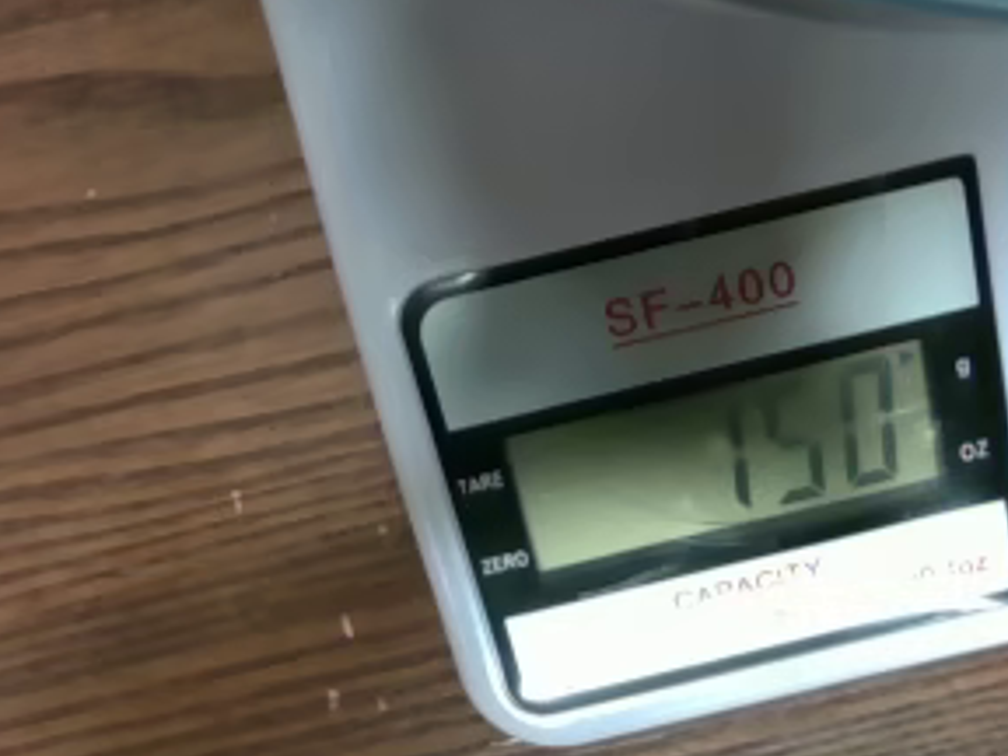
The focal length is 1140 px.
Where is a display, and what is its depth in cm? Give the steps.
Pixel: (796, 442)
Endpoints: (524, 509), (929, 411)
Span in the image = sqrt((929 - 524)^2 + (509 - 411)^2) = 417 px
Physical span ≈ 5.1 cm
Depth = focal length * physical span / span in the image = 1140 * 5.1 / 417 = 13.9 cm
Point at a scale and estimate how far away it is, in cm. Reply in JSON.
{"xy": [922, 344], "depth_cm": 13.7}
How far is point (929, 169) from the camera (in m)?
0.130
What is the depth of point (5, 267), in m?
0.148
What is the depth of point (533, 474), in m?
0.138
